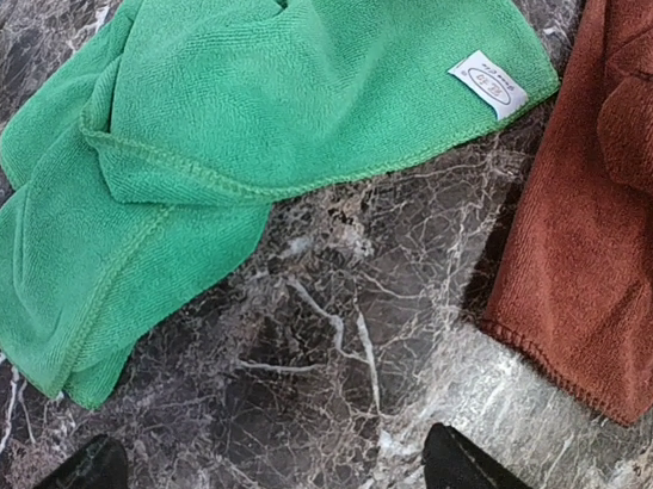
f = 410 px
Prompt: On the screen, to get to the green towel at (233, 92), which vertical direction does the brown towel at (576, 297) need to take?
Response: up

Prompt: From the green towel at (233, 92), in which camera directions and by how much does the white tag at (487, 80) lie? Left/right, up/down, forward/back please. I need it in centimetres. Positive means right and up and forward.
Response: (+11.7, +1.8, +1.2)

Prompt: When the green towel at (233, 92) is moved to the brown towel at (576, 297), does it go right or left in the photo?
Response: right

